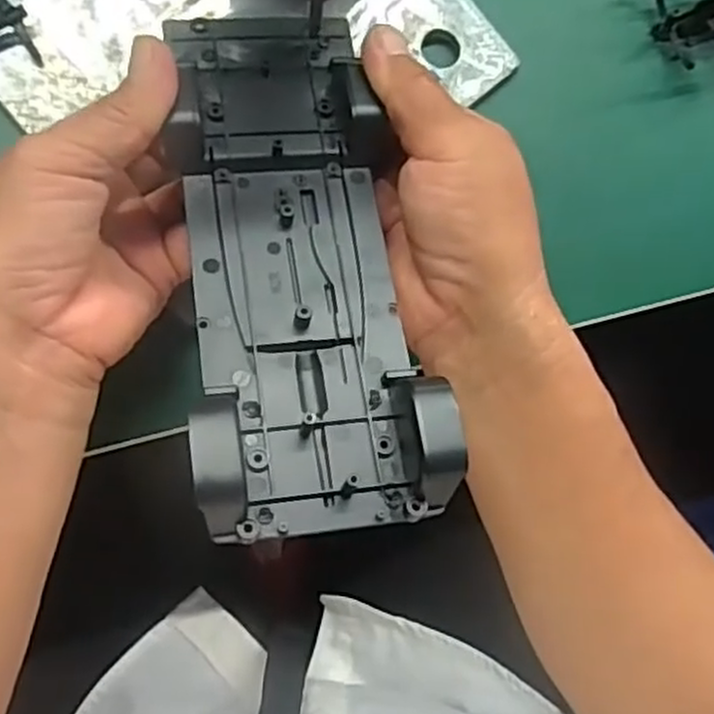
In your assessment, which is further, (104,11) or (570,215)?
(570,215)

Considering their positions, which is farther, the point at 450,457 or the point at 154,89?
the point at 154,89

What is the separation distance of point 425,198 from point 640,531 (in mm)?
146

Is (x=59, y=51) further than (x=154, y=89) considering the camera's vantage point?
Yes

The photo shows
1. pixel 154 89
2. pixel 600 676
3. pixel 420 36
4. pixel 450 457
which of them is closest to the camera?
pixel 450 457

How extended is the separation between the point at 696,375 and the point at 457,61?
1.032m

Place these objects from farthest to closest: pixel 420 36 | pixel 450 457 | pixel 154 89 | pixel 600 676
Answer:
pixel 420 36 → pixel 600 676 → pixel 154 89 → pixel 450 457

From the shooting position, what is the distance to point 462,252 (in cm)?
25.7

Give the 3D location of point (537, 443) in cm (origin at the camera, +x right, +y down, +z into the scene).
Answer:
(6.5, 3.1, 27.4)

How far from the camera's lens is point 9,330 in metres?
0.237

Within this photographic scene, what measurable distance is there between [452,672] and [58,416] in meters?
0.335

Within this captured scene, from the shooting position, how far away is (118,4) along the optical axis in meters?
0.332

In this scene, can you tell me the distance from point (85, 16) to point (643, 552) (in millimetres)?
317

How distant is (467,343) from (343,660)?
1.027 ft

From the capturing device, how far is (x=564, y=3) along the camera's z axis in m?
0.378

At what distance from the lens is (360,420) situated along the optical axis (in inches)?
9.54

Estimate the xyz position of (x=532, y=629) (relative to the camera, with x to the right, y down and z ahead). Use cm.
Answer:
(7.3, 11.4, 31.9)

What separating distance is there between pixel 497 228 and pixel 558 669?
0.186 metres

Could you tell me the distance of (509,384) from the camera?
26.7cm

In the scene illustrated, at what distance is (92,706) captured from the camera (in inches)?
17.61

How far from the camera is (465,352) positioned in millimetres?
271

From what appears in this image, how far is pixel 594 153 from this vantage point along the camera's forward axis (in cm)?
37.3

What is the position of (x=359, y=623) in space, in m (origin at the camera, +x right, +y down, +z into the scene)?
(0.002, 0.177, 0.504)
